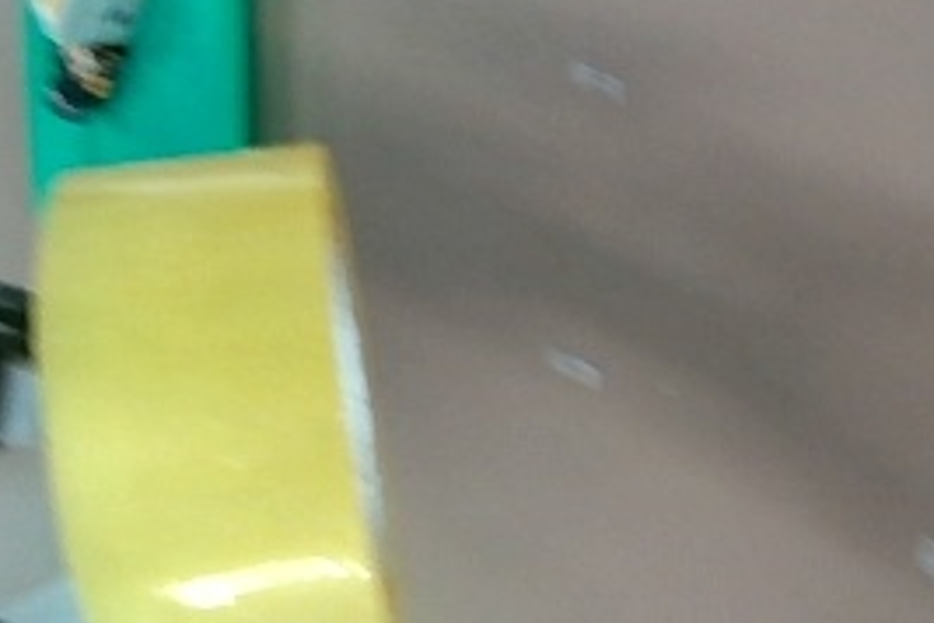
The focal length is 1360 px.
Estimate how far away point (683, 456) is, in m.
0.565
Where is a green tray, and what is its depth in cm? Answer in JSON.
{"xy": [187, 82], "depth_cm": 80.9}
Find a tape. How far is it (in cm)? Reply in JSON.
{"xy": [208, 446], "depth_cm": 29.9}
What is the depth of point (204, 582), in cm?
30.0
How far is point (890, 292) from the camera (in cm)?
47.4
